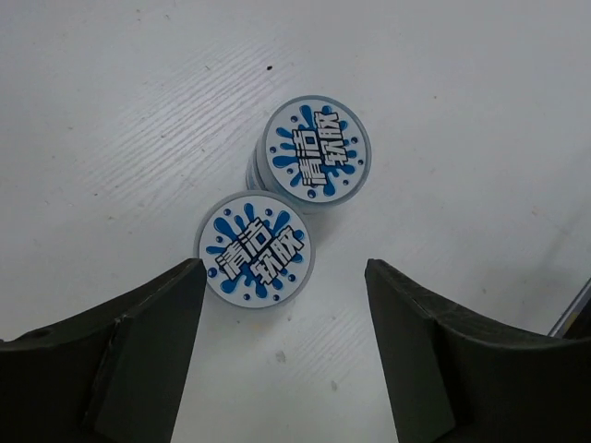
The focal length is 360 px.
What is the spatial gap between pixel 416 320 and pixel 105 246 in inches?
8.15

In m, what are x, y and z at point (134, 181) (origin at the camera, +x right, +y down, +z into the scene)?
(-0.107, -0.030, 0.236)

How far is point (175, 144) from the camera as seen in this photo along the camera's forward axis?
244 millimetres

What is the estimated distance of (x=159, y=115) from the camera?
0.243 metres

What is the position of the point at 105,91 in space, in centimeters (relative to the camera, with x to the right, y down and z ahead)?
(-12.6, -8.9, 23.5)

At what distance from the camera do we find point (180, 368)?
0.123 meters

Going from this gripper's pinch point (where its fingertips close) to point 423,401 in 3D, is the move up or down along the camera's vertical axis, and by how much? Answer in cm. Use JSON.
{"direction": "down", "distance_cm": 2.6}

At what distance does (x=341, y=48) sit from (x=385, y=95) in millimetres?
50

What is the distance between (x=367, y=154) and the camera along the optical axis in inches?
8.09

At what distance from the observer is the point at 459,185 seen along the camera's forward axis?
300mm

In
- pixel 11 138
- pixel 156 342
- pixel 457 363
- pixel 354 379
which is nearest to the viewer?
pixel 457 363

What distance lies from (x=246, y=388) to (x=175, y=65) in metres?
0.227

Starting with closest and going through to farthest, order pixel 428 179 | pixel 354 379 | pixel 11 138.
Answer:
pixel 11 138, pixel 354 379, pixel 428 179

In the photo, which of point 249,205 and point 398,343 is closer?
point 398,343

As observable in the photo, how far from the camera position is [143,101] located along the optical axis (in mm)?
241

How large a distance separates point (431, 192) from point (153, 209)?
0.695ft

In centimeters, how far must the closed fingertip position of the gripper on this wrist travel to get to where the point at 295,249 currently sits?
4.2

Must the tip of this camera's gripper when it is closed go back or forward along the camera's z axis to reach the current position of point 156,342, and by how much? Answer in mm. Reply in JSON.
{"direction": "back", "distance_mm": 47}

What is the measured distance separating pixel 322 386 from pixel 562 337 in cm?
22.4

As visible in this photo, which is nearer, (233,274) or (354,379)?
(233,274)

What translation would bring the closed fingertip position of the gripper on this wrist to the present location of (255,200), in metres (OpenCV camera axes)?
(-0.016, -0.030, 0.038)

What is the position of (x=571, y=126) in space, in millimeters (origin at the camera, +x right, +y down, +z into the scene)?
(257, -94, 336)

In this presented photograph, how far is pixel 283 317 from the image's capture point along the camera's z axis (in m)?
0.255

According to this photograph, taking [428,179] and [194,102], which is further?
[428,179]

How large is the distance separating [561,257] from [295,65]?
28.7cm

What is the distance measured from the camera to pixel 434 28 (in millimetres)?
305

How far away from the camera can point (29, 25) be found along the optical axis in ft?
0.741
